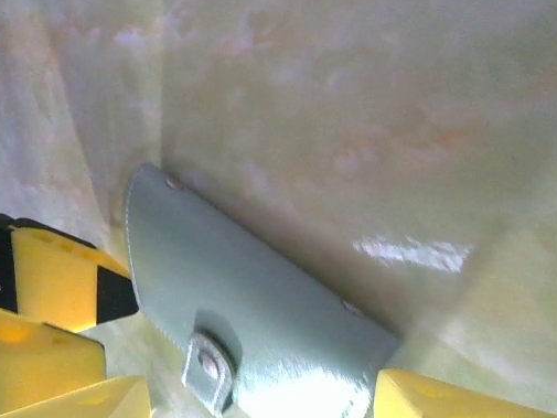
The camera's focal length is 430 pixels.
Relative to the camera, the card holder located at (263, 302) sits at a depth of 12.1 cm.
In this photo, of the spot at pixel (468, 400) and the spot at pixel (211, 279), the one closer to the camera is the spot at pixel (468, 400).
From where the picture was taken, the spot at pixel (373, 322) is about 11.9 cm away.
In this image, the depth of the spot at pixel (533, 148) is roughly 8.4 cm.
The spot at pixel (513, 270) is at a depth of 9.4 cm.
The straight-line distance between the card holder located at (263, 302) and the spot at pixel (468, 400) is 6.0 cm.
